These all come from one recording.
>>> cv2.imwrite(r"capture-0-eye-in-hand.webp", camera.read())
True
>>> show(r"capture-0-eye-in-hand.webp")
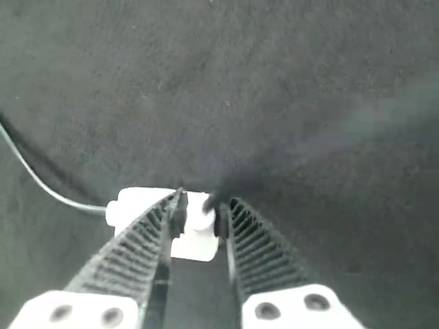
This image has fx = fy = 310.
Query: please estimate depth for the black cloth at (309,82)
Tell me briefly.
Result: Maybe 14.1 centimeters.
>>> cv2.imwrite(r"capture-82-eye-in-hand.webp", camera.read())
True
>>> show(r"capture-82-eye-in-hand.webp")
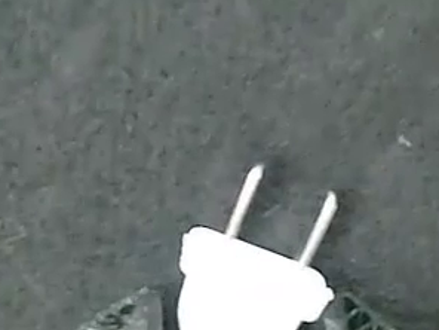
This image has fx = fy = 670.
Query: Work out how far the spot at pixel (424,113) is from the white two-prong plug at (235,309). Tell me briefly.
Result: I get 4.4 centimeters.
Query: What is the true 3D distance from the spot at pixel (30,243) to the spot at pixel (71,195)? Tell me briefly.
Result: I'd say 1.1 centimeters.
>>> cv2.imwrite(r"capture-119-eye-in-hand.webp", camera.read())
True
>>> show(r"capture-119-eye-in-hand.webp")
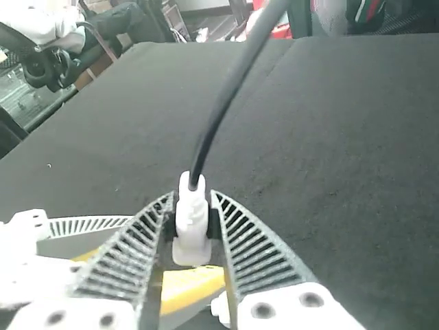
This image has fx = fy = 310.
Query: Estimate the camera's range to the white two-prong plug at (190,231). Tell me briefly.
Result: Roughly 12.0 centimeters from the viewpoint.
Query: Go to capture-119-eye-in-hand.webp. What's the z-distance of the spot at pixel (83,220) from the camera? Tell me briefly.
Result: That's 17.3 centimeters.
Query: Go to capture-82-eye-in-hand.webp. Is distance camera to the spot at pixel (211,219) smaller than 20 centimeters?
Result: Yep
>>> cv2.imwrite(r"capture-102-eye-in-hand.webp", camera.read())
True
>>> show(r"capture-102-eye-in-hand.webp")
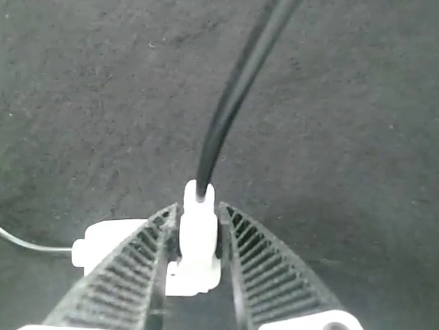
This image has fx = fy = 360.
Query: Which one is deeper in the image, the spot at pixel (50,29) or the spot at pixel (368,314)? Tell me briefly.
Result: the spot at pixel (50,29)
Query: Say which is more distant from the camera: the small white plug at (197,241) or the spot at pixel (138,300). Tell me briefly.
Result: The small white plug at (197,241).
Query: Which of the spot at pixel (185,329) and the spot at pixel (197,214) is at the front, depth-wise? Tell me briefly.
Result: The spot at pixel (197,214) is nearer.
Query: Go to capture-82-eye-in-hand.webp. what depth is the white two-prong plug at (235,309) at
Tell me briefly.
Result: I'd say 11.2 centimeters.
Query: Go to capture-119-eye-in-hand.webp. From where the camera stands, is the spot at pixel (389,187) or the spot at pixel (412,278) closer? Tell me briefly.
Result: The spot at pixel (412,278) is in front.
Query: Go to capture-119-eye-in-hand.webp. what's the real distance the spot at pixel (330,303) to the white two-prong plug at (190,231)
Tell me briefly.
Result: About 5.8 centimeters.
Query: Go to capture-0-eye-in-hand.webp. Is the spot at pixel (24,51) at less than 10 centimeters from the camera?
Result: Nope
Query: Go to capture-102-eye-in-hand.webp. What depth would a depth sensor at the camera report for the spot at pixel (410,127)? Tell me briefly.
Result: It's roughly 16.6 centimeters from the lens.
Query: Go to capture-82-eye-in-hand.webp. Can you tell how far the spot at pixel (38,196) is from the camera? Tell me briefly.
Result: The depth is 11.0 centimeters.
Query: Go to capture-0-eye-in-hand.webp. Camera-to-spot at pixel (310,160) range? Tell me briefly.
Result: The camera is 14.3 centimeters from the spot at pixel (310,160).
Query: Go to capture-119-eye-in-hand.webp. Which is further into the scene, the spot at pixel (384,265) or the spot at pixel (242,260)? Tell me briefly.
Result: The spot at pixel (384,265) is more distant.
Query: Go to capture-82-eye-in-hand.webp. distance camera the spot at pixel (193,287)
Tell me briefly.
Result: It's 11.2 centimeters away.
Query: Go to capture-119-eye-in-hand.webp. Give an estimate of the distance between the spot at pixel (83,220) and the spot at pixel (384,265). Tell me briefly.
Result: Close to 19.5 centimeters.
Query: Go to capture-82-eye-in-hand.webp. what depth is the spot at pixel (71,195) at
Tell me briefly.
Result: 11.0 centimeters.
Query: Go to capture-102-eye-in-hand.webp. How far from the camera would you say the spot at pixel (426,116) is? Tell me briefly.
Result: Its depth is about 16.6 centimeters.
